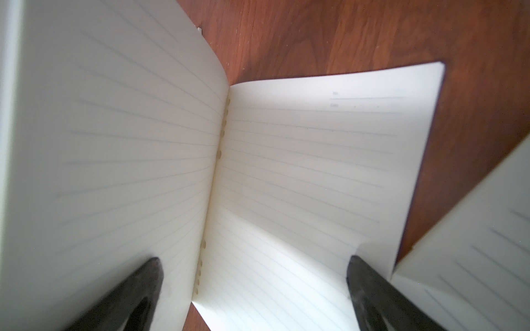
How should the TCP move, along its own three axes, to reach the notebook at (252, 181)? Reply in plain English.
Move the gripper 0.4 centimetres left, 0.9 centimetres up and 6.4 centimetres forward.

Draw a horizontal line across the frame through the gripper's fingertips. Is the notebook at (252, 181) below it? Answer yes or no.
No.

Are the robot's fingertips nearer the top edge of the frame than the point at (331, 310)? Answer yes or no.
Yes.

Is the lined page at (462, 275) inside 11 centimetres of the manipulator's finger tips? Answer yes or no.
Yes

